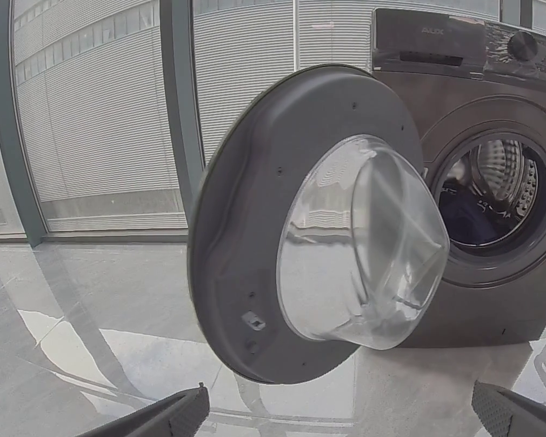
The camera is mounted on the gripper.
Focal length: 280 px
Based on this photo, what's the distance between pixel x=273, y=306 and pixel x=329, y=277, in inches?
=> approx. 2.8 inches
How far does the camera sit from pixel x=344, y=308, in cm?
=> approx. 31.1 centimeters
